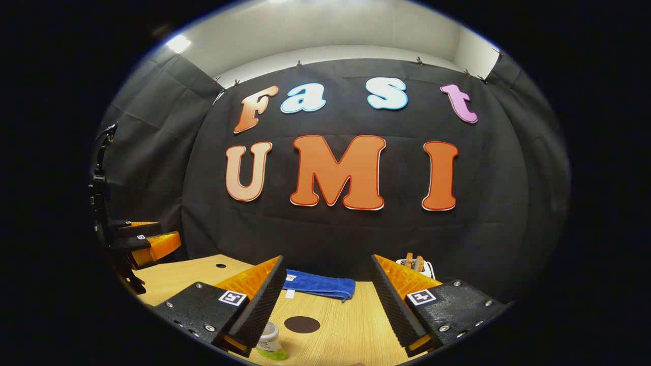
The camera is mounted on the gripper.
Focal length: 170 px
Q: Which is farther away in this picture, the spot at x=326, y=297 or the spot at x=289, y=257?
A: the spot at x=289, y=257
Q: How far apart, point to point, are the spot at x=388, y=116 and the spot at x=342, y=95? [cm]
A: about 24.8 centimetres
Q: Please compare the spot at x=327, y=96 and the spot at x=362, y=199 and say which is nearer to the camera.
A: the spot at x=362, y=199
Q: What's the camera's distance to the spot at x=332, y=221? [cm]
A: about 55.5 centimetres
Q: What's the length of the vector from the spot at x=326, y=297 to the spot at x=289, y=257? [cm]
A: about 23.6 centimetres
